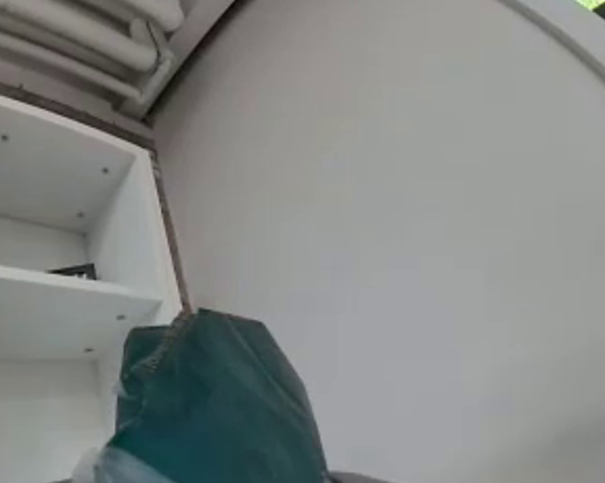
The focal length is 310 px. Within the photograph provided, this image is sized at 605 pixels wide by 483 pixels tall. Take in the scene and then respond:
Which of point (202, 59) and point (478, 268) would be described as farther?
point (202, 59)

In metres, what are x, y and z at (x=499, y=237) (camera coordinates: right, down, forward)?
(0.331, -0.017, 0.529)

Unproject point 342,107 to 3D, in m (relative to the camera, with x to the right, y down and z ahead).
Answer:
(0.100, -0.315, 0.763)

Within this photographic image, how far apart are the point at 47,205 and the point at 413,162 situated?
720mm

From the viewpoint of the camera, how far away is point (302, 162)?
0.78 meters

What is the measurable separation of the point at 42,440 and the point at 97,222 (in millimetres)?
437

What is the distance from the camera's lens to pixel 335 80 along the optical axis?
79.4 cm

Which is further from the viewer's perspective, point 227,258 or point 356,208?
point 227,258

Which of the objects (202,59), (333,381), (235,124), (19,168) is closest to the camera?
(19,168)

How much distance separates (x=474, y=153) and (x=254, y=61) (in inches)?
28.60

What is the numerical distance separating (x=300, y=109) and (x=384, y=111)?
22.6 centimetres

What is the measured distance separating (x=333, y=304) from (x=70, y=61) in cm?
107.4

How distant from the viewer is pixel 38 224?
0.51 m

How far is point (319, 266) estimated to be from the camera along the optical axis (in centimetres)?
68.2

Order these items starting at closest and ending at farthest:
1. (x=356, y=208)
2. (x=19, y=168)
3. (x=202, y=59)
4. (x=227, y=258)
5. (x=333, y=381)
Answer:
(x=19, y=168) < (x=333, y=381) < (x=356, y=208) < (x=227, y=258) < (x=202, y=59)

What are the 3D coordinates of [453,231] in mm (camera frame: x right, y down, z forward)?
(266, -24, 571)

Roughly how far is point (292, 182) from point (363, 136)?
0.19 meters

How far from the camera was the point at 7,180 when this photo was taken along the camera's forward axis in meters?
0.41

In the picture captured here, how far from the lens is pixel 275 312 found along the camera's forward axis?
2.302ft

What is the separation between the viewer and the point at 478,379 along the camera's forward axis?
18.79 inches

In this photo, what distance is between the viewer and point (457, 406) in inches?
18.83

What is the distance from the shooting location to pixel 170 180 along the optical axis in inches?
41.65

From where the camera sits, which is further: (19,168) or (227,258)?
(227,258)
